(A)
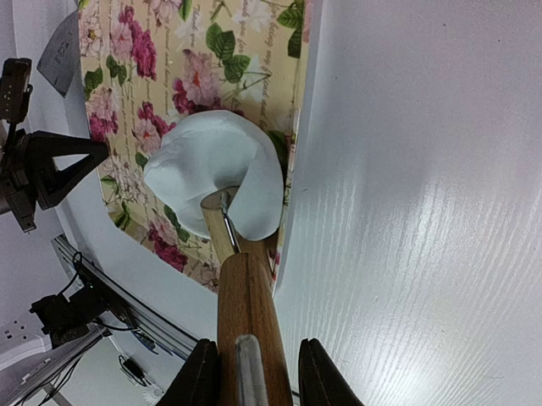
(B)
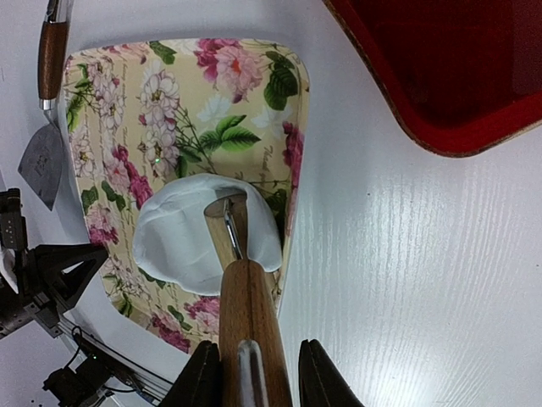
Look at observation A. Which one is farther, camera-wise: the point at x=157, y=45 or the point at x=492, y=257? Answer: point at x=157, y=45
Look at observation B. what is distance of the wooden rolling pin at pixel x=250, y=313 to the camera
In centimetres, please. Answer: 9.9
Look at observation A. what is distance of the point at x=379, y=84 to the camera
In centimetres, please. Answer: 11.4
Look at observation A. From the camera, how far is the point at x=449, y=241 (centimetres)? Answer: 12.7
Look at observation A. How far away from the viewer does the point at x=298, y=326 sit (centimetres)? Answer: 22.3
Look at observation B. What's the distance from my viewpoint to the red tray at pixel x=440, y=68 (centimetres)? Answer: 10.7
